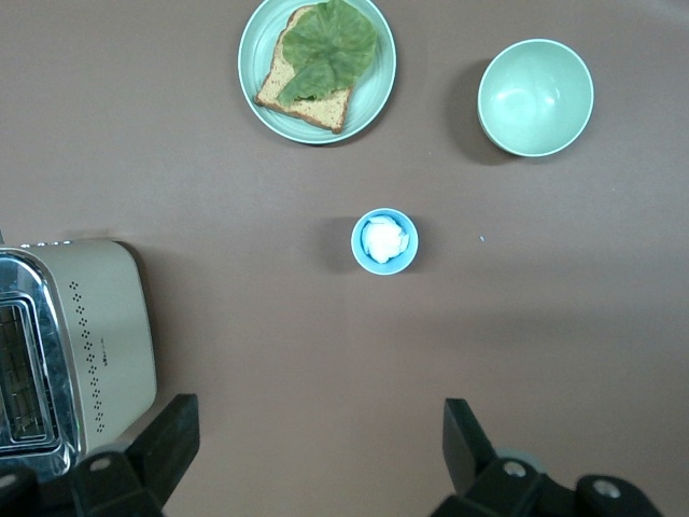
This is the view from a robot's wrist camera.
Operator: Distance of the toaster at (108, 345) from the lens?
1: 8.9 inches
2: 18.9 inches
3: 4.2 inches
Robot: 2
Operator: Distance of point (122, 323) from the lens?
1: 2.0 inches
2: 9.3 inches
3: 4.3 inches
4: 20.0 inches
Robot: 4
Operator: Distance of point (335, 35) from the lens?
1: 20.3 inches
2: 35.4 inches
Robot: 1
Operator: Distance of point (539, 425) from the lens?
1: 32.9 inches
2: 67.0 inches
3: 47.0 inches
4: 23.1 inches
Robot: 4
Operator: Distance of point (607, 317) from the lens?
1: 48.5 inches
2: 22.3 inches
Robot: 2
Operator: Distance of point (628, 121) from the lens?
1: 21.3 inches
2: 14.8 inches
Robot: 1
